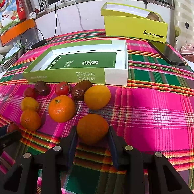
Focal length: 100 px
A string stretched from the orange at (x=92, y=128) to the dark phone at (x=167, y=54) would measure 0.303 m.
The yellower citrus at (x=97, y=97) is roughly 0.038 m across.
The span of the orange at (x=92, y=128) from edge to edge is 0.033 m.
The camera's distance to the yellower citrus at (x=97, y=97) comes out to 0.135 m.
